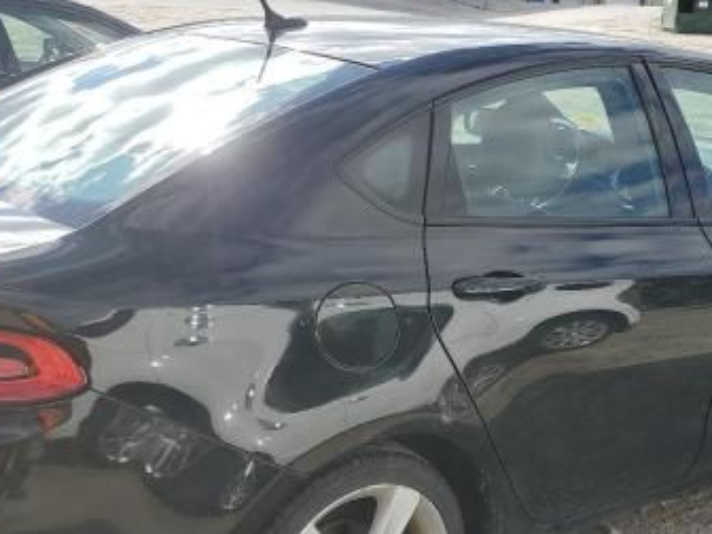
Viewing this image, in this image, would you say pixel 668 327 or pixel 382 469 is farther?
pixel 668 327

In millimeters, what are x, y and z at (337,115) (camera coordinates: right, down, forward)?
(-39, -332, 2401)

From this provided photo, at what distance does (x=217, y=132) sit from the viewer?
7.88 ft

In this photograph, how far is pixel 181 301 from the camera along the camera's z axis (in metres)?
2.04

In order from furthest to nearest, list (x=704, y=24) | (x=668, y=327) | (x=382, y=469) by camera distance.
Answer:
(x=704, y=24) → (x=668, y=327) → (x=382, y=469)

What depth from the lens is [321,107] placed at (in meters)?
2.43

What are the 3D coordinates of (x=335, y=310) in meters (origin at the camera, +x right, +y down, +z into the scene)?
(-0.04, 0.09, 2.19)

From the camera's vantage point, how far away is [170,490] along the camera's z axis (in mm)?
2006

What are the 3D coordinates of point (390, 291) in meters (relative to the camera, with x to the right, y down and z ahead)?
(0.07, 0.05, 2.28)

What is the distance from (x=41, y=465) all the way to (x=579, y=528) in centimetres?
155

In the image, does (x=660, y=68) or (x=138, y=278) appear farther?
(x=660, y=68)

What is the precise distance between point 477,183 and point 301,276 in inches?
23.9

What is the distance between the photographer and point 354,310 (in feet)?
7.27

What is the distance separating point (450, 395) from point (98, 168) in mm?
926

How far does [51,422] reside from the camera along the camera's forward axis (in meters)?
1.90

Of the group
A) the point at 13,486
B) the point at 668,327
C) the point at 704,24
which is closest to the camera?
the point at 13,486

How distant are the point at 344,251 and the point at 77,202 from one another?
57 cm

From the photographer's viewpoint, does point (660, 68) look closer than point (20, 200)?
No

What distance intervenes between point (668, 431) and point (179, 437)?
151 centimetres

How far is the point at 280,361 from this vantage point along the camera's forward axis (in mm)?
2114

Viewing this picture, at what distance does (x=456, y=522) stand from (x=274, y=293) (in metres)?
0.77

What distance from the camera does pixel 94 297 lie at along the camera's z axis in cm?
197

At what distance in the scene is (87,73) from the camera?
314cm
